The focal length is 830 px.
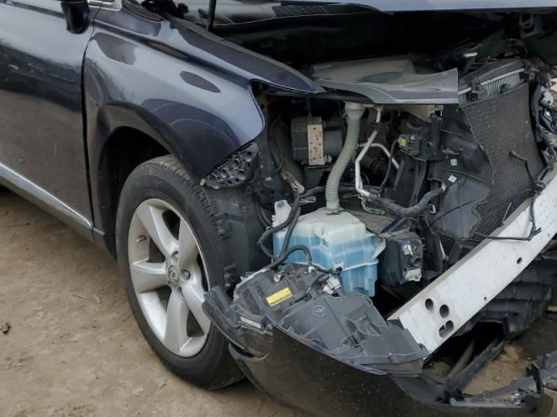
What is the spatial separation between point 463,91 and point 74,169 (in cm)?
163

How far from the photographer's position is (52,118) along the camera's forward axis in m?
3.42

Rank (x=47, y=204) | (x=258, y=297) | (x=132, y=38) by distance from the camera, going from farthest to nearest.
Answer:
(x=47, y=204) → (x=132, y=38) → (x=258, y=297)

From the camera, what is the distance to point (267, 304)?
244 cm

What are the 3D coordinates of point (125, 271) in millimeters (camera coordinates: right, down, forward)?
(-579, 237, 3203)

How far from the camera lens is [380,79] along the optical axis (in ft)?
8.63

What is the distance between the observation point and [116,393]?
3.09 m

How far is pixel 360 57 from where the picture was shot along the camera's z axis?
2.86m

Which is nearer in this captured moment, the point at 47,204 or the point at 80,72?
the point at 80,72

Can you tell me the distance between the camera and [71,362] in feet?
10.9

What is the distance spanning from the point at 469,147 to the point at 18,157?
7.15ft

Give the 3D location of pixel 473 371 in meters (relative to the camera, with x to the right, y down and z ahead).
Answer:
(0.66, 0.55, 2.80)

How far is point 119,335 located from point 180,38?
53.4 inches

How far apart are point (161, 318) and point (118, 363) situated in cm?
32

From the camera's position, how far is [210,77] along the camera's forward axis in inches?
104

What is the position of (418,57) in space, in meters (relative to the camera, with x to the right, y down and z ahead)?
(0.50, -0.54, 2.93)

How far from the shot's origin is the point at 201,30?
9.08 feet

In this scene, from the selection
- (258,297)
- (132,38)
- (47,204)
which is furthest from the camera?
(47,204)

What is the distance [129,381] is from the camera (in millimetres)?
3165

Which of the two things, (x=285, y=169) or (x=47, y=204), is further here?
(x=47, y=204)

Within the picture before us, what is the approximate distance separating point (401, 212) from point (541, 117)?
852 millimetres

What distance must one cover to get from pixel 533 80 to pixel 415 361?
132 cm

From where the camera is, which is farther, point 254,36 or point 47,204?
point 47,204
